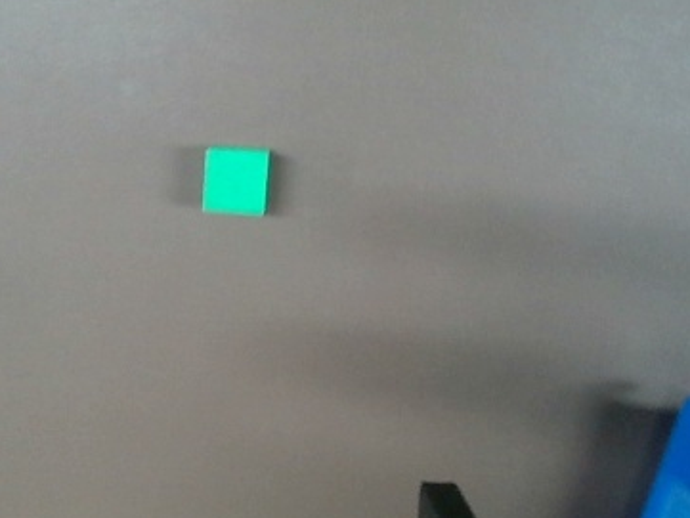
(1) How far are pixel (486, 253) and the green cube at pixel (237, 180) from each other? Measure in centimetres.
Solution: 14.7 cm.
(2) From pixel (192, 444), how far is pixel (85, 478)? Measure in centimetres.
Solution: 7.2 cm.
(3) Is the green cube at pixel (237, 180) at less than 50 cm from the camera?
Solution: Yes.
